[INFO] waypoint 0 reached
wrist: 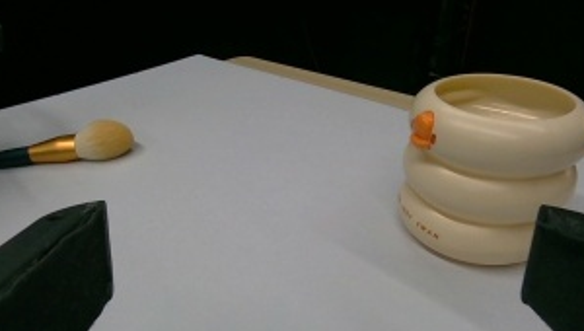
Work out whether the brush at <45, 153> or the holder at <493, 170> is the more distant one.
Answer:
brush
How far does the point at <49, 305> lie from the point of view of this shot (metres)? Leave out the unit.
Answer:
0.064
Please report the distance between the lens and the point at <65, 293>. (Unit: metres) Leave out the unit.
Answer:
0.068
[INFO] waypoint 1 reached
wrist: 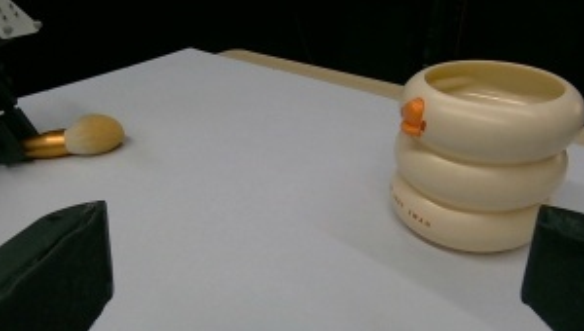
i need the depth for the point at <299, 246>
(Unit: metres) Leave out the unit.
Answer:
0.283
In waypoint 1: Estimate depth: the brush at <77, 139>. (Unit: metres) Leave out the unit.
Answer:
0.393
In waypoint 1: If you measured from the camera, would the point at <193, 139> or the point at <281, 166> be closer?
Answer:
point at <281, 166>
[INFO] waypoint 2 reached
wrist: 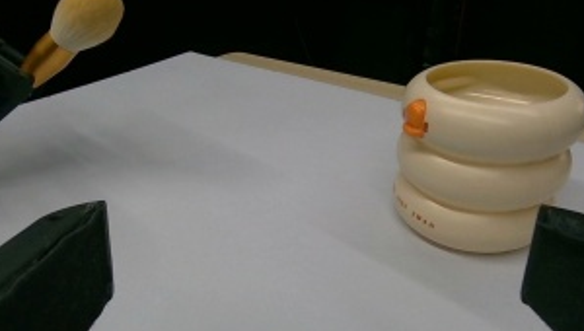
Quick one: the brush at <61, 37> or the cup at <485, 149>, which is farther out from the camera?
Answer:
brush
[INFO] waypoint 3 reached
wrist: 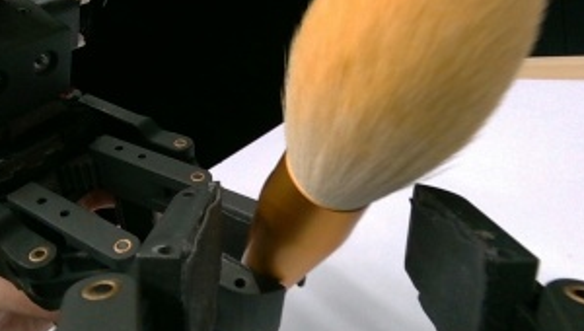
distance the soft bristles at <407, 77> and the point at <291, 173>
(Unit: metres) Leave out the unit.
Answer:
0.034
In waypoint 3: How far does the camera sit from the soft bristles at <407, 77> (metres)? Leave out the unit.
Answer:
0.063
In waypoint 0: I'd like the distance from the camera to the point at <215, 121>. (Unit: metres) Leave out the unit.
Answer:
0.488
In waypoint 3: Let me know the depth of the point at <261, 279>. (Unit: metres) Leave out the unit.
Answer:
0.112
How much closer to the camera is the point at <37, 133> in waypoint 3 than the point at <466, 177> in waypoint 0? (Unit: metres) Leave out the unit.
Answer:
0.099
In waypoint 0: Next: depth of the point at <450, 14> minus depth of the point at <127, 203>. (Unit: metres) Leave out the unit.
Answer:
1.444
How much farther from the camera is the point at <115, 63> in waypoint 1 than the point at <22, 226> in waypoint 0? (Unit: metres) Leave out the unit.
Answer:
0.645
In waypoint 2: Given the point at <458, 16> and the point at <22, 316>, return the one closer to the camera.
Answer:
point at <22, 316>
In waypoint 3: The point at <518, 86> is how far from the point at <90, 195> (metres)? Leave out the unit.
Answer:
0.400
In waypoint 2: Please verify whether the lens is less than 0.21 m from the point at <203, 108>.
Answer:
Nope
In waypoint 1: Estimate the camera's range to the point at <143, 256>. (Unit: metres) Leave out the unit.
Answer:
0.280
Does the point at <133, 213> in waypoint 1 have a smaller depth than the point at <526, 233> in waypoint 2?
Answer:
Nope
